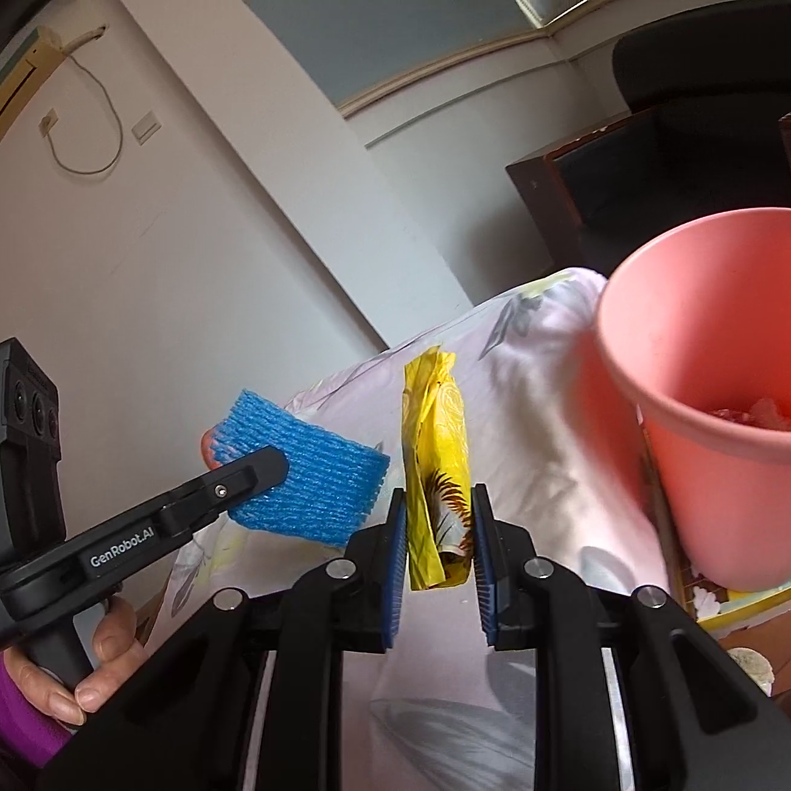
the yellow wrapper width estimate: 0.02 m.
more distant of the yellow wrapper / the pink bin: The pink bin.
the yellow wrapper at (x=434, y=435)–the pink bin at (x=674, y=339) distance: 0.24 m.
